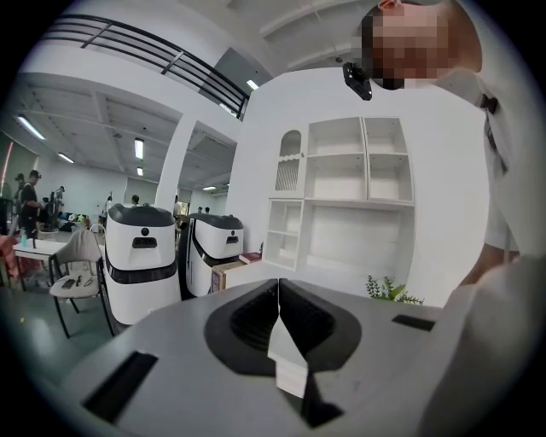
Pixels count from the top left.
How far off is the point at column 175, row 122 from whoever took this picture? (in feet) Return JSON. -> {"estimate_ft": 5.4}
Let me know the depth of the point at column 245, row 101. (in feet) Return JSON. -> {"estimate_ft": 7.2}
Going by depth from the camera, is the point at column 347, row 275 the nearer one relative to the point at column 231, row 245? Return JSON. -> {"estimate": true}
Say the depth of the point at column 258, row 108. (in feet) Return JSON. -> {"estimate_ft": 6.0}
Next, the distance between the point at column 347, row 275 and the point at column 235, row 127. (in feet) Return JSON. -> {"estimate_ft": 8.6}
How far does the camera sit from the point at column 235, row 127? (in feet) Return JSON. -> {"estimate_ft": 6.4}
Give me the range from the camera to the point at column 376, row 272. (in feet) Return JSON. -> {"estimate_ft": 2.6}
